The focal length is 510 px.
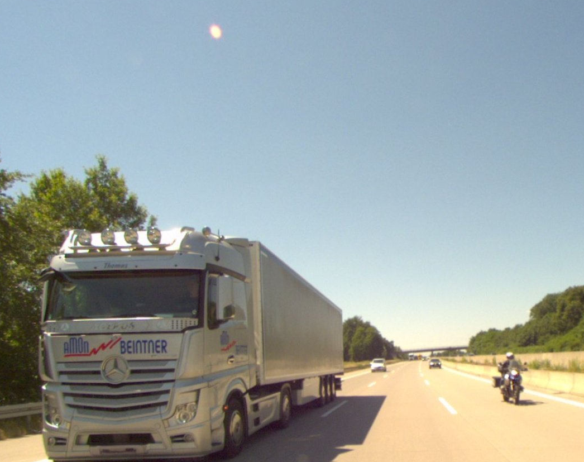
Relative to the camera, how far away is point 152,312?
33.1 feet

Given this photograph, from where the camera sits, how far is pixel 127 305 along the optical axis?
30.2 ft

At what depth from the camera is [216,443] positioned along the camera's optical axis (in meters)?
7.75

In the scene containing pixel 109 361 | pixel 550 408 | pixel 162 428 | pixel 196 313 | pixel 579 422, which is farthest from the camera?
pixel 550 408

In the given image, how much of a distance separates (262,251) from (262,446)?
3940mm

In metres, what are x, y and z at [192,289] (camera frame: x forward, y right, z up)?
(9.57, -1.69, -1.07)

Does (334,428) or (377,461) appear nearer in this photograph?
(377,461)

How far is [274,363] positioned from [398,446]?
129 inches

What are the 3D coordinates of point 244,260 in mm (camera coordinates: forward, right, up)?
(9984, -806, -585)

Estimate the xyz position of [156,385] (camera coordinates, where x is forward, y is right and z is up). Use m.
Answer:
(7.47, -1.90, -2.20)

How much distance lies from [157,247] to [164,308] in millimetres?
2144

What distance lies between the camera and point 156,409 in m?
7.39

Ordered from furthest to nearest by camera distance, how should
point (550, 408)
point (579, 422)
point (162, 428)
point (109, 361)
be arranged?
point (550, 408) → point (579, 422) → point (109, 361) → point (162, 428)

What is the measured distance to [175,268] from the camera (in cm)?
799

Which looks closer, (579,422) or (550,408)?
(579,422)

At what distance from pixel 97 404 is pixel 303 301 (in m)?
7.56

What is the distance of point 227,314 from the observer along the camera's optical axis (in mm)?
8027

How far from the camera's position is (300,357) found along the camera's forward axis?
13469 mm

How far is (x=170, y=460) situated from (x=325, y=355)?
417 inches

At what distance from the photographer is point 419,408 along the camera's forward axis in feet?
50.8

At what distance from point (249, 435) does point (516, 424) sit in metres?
6.34

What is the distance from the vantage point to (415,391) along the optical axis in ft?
78.2
